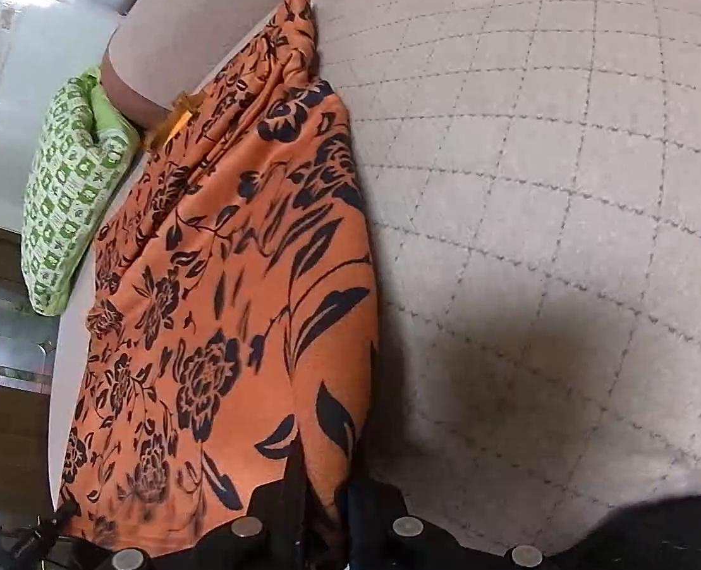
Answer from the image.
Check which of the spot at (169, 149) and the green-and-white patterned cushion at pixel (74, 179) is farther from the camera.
The green-and-white patterned cushion at pixel (74, 179).
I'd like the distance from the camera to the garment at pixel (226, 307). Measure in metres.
~0.242m.
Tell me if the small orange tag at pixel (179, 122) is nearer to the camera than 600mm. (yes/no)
Yes.
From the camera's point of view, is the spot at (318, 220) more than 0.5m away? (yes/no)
No.
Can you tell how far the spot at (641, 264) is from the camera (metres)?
~0.116m.
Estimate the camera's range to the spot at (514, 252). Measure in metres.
~0.152m.
